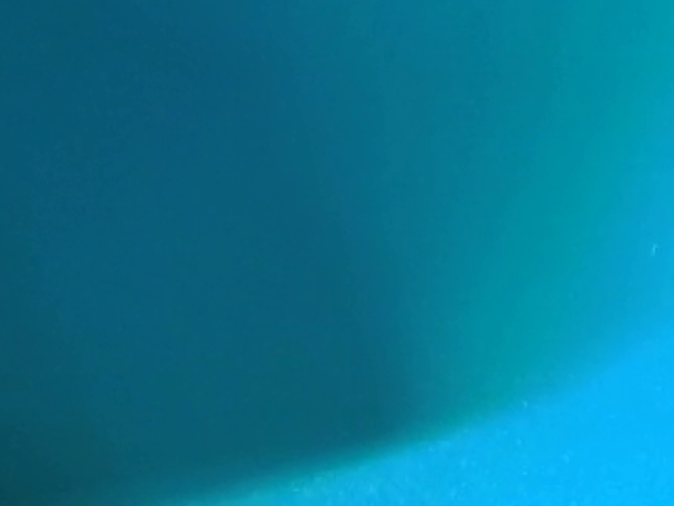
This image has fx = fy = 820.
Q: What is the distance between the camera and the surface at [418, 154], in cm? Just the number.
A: 9.2
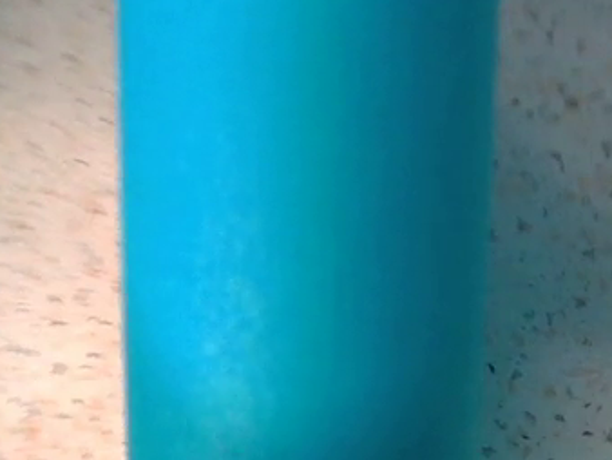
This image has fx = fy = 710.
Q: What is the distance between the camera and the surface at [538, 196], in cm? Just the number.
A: 15.9
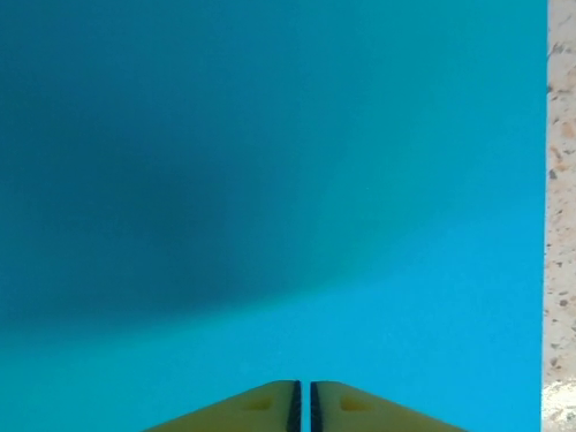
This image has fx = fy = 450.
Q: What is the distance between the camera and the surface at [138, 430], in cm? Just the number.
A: 12.6
